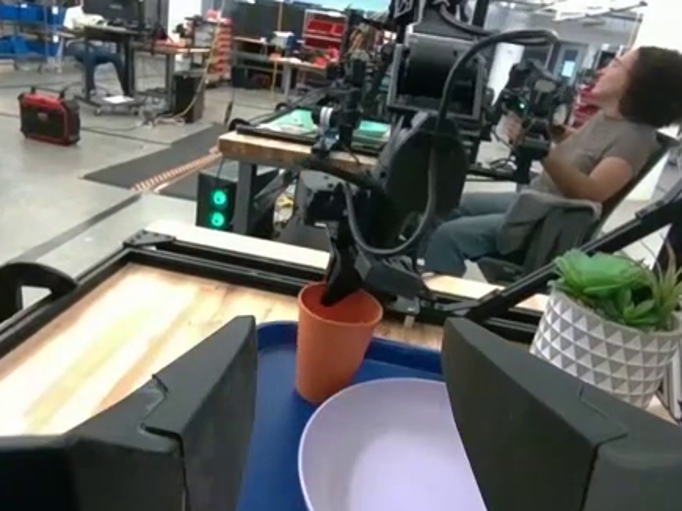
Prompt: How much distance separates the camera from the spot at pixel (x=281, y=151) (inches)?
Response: 66.8 inches

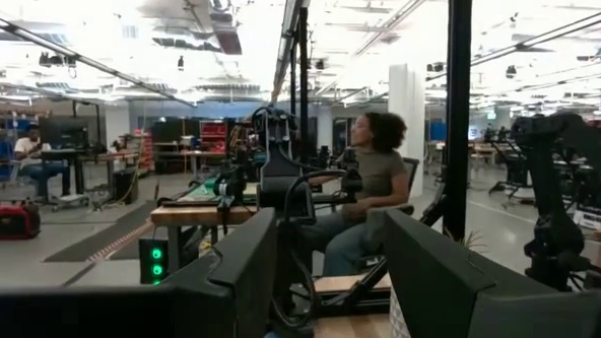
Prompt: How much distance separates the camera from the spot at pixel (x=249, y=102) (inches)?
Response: 219.8 inches

